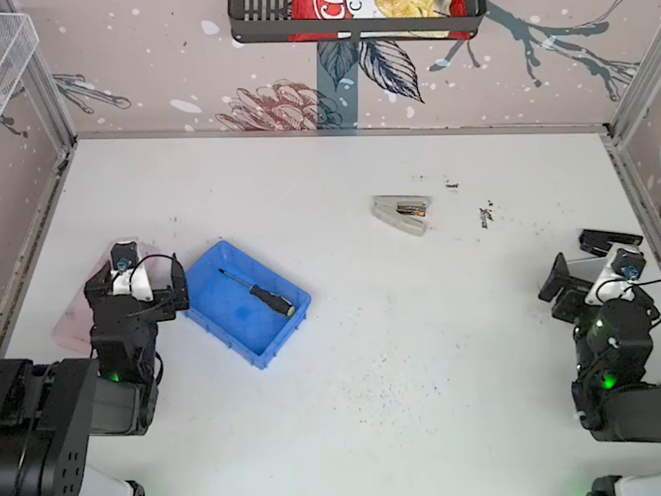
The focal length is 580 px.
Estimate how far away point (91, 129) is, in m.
1.270
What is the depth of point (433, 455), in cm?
84.0
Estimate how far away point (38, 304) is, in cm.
99.2
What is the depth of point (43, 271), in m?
1.039
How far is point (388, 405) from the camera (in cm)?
87.1
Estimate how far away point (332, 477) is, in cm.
81.6
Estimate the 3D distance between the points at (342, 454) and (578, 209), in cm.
64.0
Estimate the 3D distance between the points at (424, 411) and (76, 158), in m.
0.846
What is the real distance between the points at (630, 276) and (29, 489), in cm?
69.9
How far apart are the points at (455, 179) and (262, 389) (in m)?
0.550
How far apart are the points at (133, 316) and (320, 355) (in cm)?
33.9
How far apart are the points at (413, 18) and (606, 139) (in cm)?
60.4
